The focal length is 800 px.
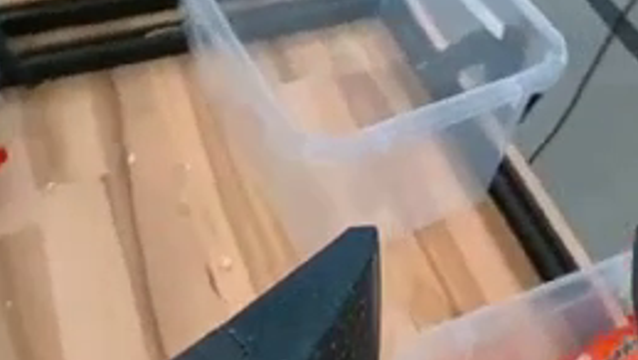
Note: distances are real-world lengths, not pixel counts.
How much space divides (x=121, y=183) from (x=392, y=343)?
22.1cm

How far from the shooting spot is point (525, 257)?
0.543 meters

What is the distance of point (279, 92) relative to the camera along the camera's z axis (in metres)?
0.631

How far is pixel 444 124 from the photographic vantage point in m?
0.433

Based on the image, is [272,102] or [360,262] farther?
[272,102]

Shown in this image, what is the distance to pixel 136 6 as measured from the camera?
2.221 feet

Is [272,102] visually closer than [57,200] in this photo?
Yes

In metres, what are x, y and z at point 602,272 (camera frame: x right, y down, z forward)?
(0.136, 0.045, 0.370)

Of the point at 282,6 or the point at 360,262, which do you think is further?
the point at 282,6

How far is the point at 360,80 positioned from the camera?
64.5 centimetres

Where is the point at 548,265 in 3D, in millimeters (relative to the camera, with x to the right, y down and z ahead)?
(155, 58, 528)

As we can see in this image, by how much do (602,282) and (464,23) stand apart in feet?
0.781

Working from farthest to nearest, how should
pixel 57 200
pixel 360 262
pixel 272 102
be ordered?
1. pixel 57 200
2. pixel 272 102
3. pixel 360 262

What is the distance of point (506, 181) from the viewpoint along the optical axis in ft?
1.856

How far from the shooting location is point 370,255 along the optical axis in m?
0.097

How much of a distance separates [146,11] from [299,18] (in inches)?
5.08

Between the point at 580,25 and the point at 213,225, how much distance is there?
162.6 cm

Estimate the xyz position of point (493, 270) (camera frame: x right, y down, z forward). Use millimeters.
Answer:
(120, 61, 538)

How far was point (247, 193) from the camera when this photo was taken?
0.576 m

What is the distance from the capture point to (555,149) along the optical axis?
1679 millimetres

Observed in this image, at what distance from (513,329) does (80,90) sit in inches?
16.06

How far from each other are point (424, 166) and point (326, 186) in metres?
0.072

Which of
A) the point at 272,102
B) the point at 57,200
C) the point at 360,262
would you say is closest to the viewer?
the point at 360,262
